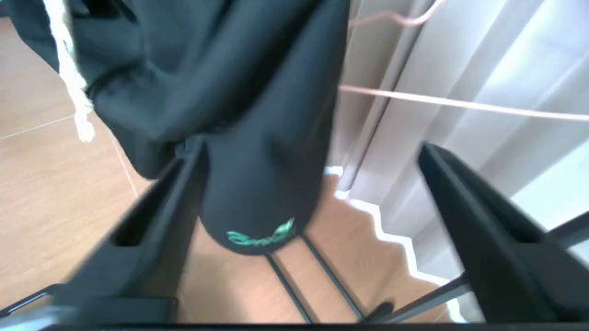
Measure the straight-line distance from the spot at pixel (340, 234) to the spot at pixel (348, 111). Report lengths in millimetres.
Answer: 508 millimetres
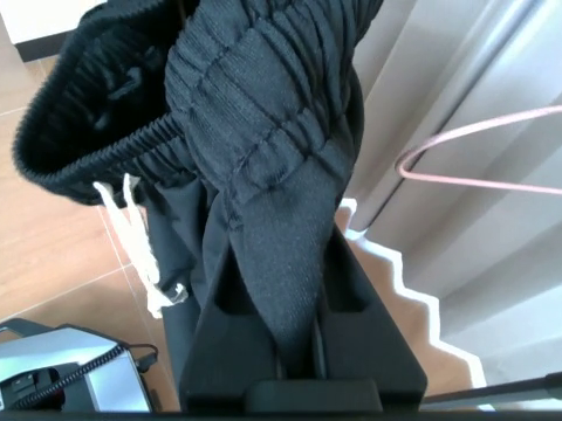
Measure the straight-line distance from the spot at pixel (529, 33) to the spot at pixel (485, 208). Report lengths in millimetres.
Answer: 383 millimetres
